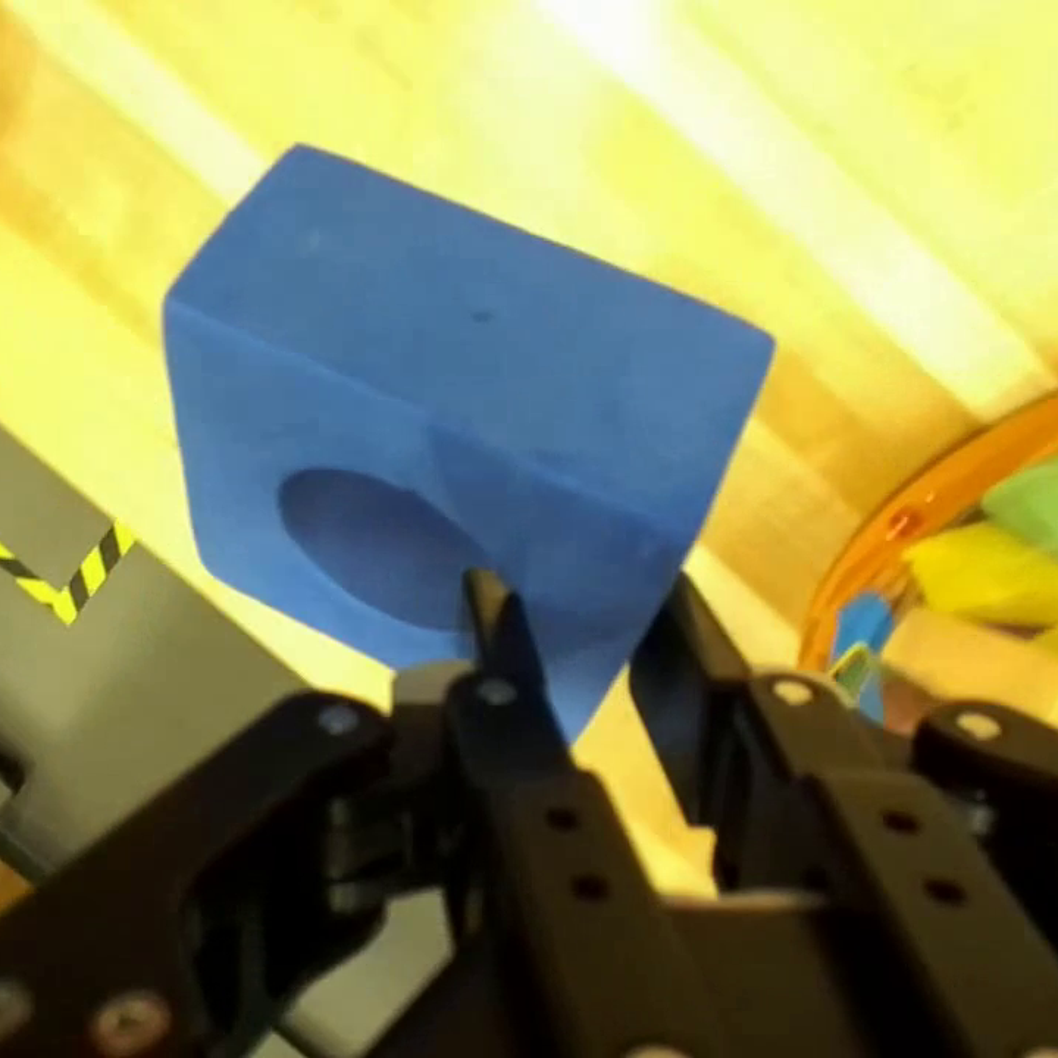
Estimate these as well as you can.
<question>Does a 3 cm opening suffice to grasp the blue block across its width?</question>
<answer>No.</answer>
<question>depth of the blue block
Use centimetres. Just the number.</question>
<answer>15.1</answer>
